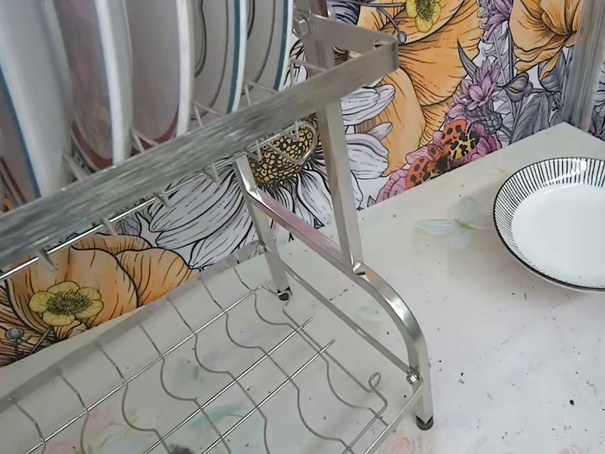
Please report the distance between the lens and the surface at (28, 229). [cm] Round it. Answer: 13 cm
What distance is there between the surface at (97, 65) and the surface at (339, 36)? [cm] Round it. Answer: 10 cm
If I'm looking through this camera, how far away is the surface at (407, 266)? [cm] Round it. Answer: 54 cm
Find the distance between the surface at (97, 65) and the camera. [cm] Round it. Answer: 16 cm
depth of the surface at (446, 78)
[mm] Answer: 608 mm
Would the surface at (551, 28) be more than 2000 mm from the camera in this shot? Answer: No
